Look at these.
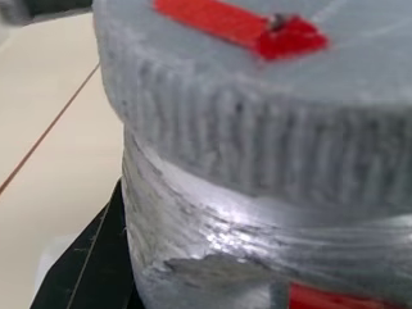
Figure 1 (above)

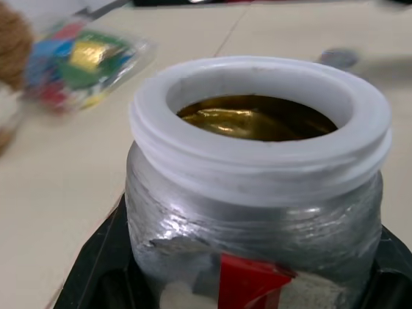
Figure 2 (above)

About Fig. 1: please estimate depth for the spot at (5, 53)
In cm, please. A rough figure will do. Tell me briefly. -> About 46 centimeters.
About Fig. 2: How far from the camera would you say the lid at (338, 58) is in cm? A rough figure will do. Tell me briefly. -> Somewhere near 40 centimeters.
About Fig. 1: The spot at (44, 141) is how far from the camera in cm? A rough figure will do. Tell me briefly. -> I'd estimate 35 centimeters.
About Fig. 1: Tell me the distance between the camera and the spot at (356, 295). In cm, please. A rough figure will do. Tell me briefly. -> Looks like 5 centimeters.
